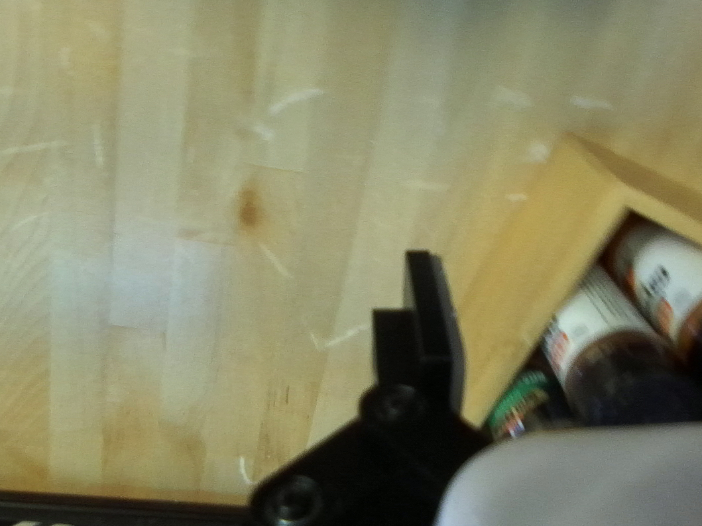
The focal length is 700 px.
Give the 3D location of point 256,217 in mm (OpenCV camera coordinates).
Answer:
(-45, -22, 335)

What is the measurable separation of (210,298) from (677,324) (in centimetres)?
21.5

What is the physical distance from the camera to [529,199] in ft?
1.11

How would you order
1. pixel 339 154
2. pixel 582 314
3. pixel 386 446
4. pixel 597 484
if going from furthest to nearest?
pixel 339 154 > pixel 582 314 > pixel 386 446 > pixel 597 484

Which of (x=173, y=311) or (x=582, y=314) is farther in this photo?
(x=173, y=311)

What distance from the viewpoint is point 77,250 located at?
0.33 m

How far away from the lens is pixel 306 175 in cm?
32.7

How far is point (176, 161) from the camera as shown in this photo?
0.32m

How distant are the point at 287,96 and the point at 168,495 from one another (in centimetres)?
25.0

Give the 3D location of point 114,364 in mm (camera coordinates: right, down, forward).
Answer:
(-125, 54, 367)

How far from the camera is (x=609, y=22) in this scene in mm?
306

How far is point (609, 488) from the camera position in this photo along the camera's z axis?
0.08 metres

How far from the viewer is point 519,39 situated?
0.31m

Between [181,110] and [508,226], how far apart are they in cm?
16.6

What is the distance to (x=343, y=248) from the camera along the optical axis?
0.35m

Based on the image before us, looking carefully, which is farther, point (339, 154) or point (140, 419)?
point (140, 419)

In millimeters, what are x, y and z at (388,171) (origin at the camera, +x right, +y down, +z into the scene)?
(18, -43, 329)

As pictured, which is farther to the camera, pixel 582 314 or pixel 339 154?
pixel 339 154

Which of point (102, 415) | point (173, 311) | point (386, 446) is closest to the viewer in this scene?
point (386, 446)

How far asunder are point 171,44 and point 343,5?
74mm

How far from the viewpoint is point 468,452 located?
10.3 centimetres

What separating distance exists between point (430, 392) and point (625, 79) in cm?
25.1

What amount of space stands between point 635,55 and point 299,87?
0.15 meters
